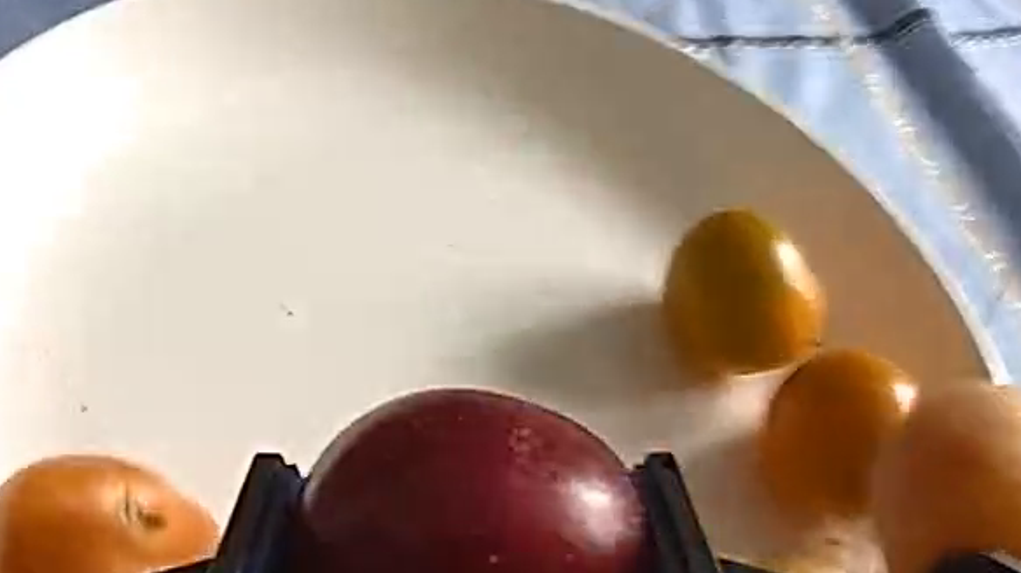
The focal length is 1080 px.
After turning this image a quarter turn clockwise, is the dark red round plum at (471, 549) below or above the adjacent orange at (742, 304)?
Above

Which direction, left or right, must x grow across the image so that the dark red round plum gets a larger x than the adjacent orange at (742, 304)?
Left

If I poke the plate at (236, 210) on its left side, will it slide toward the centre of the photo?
Yes

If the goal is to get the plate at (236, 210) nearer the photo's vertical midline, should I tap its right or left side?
Left

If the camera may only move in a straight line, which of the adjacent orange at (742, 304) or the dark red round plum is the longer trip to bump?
The adjacent orange

